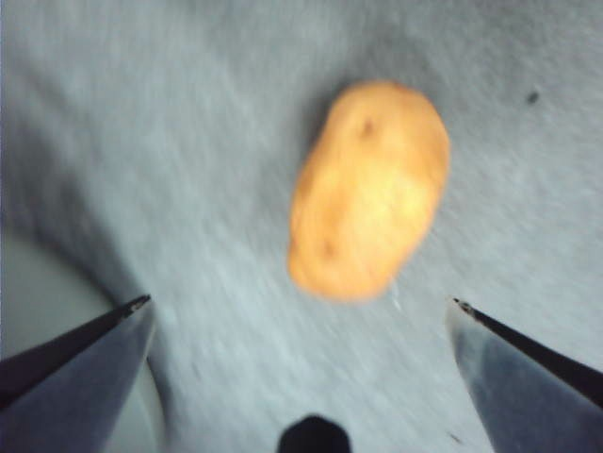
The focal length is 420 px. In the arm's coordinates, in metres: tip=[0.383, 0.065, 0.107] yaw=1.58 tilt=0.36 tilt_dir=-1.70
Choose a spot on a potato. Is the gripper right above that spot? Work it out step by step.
Potato: at (371, 181)
Going straight down, the gripper lands at: (346, 257)
Gap right in the picture ≈ 0.008 m
Gap up in the picture ≈ 0.032 m
Picture right, in the arm's axes = (cos(yaw), sin(yaw)) = (cos(1.58), sin(1.58)) = (-0.009, 1.000)
Picture up, in the arm's axes = (-sin(yaw), cos(yaw)) = (-1.000, -0.009)
Move = gap right × picture right + gap up × picture up = 0.008 × (-0.009, 1.000) + 0.032 × (-1.000, -0.009) = (-0.032, 0.008) m
Goal = tip + move = (0.383, 0.065) + (-0.032, 0.008) = (0.351, 0.073) m
Length of the move = √((-0.032)² + 0.008²) = 0.033 m
Lined up (within 0.02 m)? 0.033 ≥ 0.02, so no
